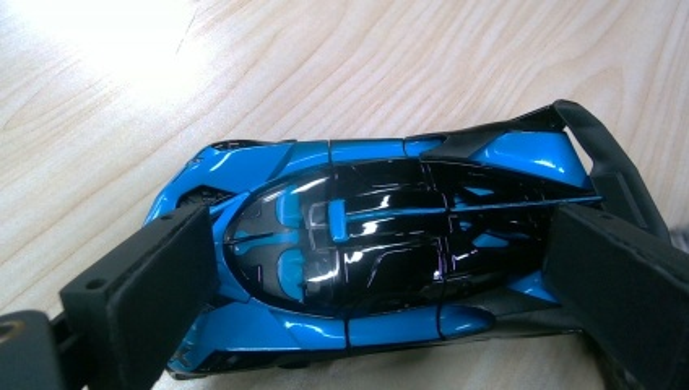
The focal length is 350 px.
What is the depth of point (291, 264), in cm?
9.2
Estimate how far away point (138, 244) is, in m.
0.066
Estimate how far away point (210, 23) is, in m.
0.168
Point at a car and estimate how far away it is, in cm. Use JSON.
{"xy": [381, 233], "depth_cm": 8.7}
